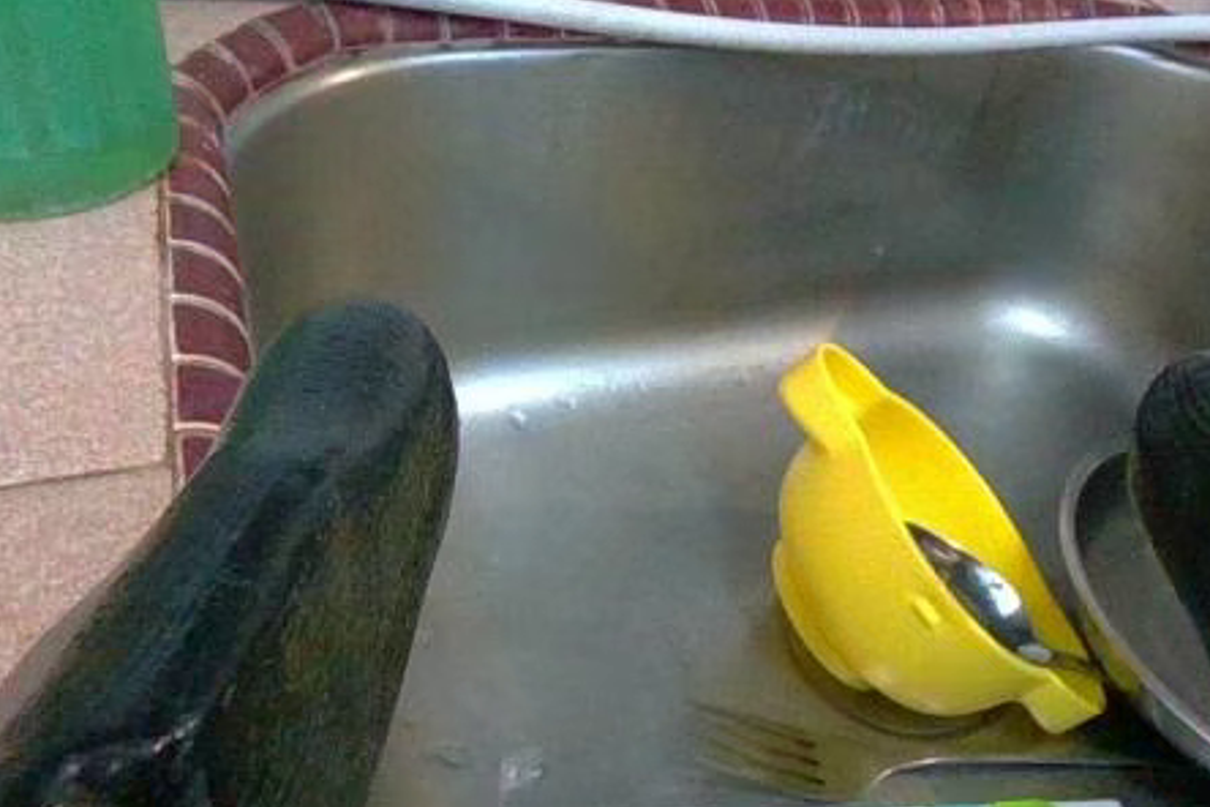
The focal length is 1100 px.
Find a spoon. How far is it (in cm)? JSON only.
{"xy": [985, 595], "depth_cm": 36.2}
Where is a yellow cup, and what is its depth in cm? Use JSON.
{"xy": [870, 609], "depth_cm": 33.4}
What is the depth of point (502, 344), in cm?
42.7
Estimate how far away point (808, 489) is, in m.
0.351
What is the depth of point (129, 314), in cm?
21.7
